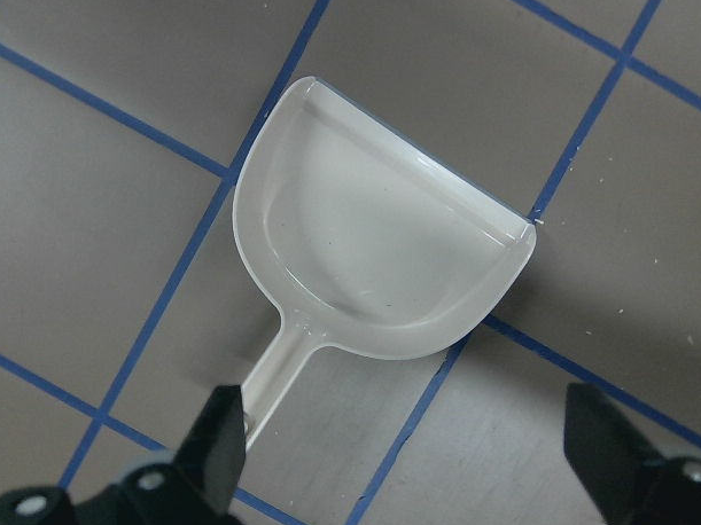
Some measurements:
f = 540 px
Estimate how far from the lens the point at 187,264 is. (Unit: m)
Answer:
0.46 metres
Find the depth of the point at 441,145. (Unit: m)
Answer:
0.44 metres
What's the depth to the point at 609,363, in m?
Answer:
0.45 metres
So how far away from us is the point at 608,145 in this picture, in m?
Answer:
0.44 metres
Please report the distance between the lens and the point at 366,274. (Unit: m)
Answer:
0.45 metres
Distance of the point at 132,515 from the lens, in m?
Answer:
0.09 metres
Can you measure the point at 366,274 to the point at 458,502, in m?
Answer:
0.22 metres
